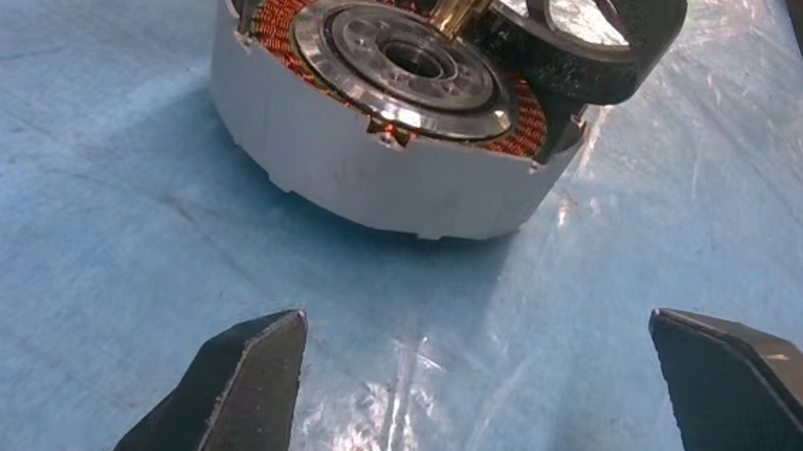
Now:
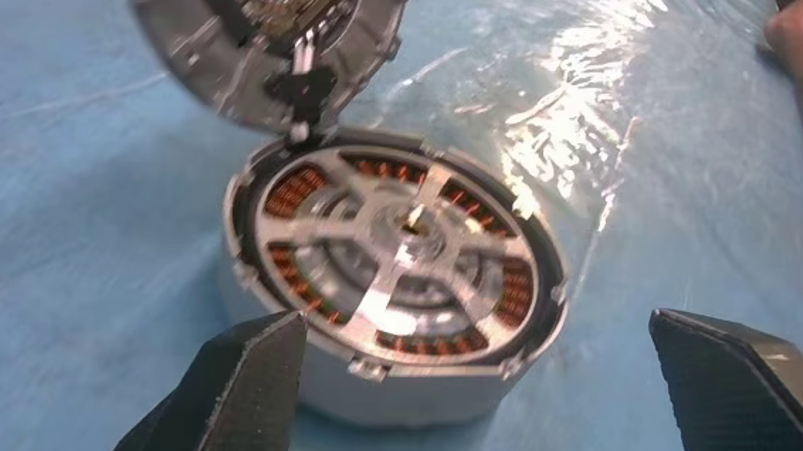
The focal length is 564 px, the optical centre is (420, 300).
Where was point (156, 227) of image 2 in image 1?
[141, 43]
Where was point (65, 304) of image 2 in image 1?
[39, 96]
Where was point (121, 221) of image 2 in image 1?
[101, 33]
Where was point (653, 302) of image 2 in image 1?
[663, 175]
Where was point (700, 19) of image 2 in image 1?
out of view
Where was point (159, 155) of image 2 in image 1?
out of view
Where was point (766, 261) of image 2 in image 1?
[772, 157]
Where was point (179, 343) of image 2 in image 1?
[167, 146]
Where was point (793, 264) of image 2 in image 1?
[798, 163]
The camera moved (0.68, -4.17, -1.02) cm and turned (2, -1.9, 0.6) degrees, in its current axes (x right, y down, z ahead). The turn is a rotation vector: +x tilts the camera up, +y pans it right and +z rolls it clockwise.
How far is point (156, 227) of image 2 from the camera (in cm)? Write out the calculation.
In image 1: (141, 43)
Lens distortion: small
With the camera's turn undone = (141, 43) rotated by (-2, 1.9, -0.6) degrees = (165, 73)
Parallax in y = 73 − 227 = -154 px
Pixels from centre = 73 − 300 = -227 px
Depth = (focal length × move down − pixels from centre × move ahead) ÷ parallax = (564 × (-4.17) − (-227) × (-1.02)) ÷ (-154) = (-2351.88 − 231.54) ÷ (-154) = -2583.42 ÷ (-154) = 16.8 cm
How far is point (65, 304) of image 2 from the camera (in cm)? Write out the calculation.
In image 1: (39, 96)
Lens distortion: small
With the camera's turn undone = (39, 96) rotated by (-2, 1.9, -0.6) degrees = (68, 126)
Parallax in y = 126 − 304 = -178 px
Pixels from centre = 126 − 300 = -174 px
Depth = (focal length × move down − pixels from centre × move ahead) ÷ parallax = (564 × (-4.17) − (-174) × (-1.02)) ÷ (-178) = (-2351.88 − 177.48) ÷ (-178) = -2529.36 ÷ (-178) = 14.2 cm
